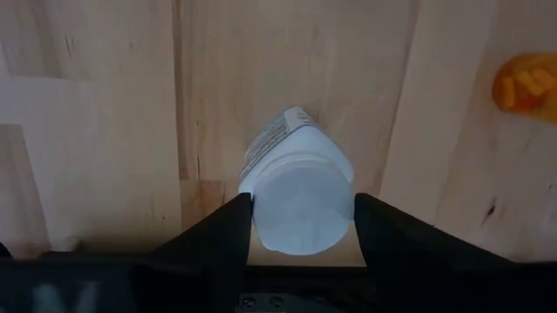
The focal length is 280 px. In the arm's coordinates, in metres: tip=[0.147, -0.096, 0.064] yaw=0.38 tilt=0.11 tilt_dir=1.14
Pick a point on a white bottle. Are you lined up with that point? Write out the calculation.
White bottle: pixel (299, 193)
Where the gripper would land: (306, 208)
Offset right in the picture ≈ -0.004 m
Offset up in the picture ≈ 0.009 m
Picture right, in the arm's axes = (cos(yaw), sin(yaw)) = (cos(0.38), sin(0.38)) = (0.929, 0.371)
Picture up, in the arm's axes = (-sin(yaw), cos(yaw)) = (-0.371, 0.929)
Move = offset right * picture right + offset up * picture up = -0.004 * (0.929, 0.371) + 0.009 * (-0.371, 0.929) = (-0.007, 0.007) m
New position = tip + move = (0.147, -0.096) + (-0.007, 0.007) = (0.140, -0.089) m
Length of the move = sqrt((-0.007)^2 + 0.007^2) = 0.010 m
Lined up (within 0.02 m)? 0.010 < 0.02, so yes
